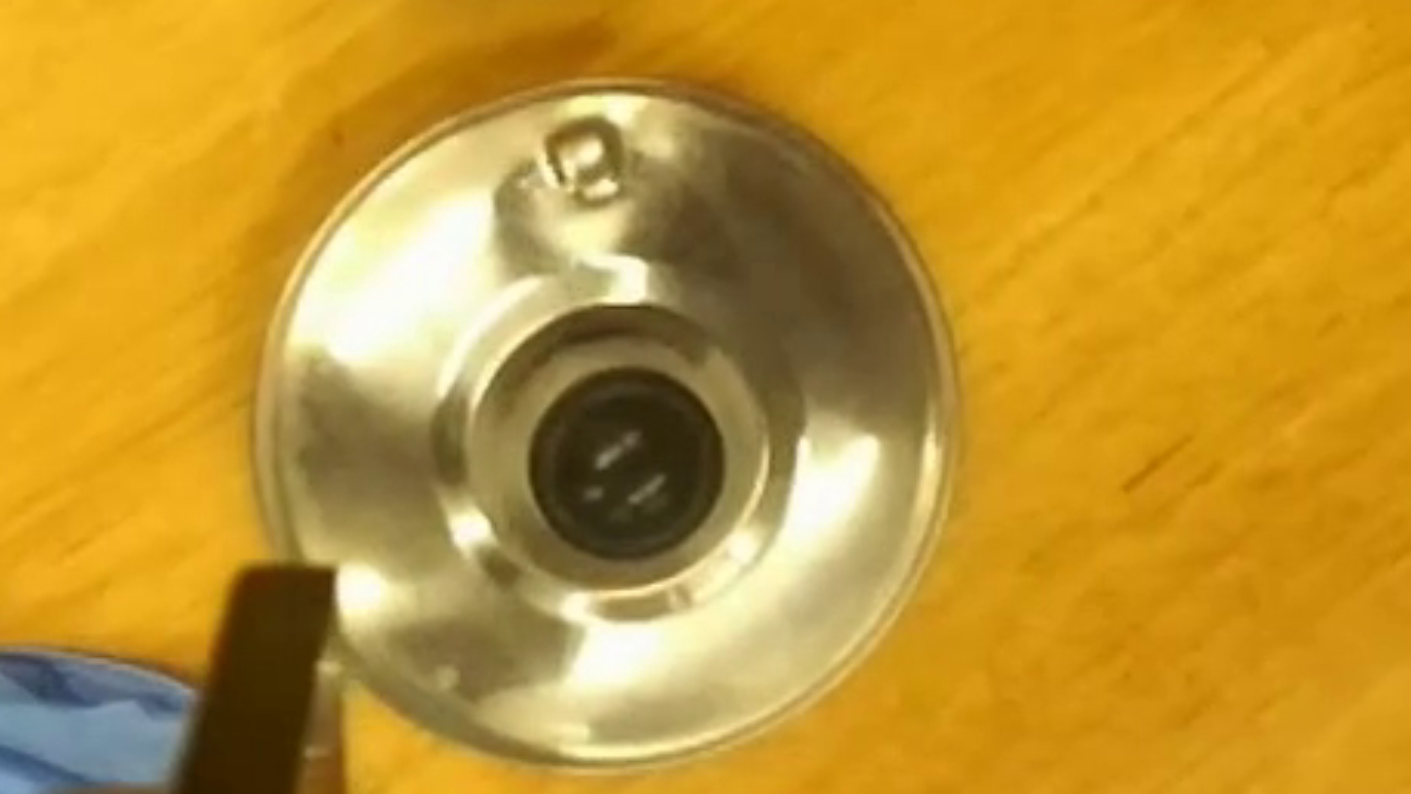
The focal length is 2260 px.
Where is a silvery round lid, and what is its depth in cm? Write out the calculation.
Position in the image: (600, 421)
Endpoints: (257, 426), (955, 426)
Size in pixels = 955 - 257 = 698 px
Physical size ≈ 9.5 cm
Depth = focal length × physical size / size in pixels = 2260 × 9.5 / 698 = 30.8 cm
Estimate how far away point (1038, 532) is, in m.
0.324
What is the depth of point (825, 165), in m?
0.300
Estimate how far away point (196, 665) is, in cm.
31.7
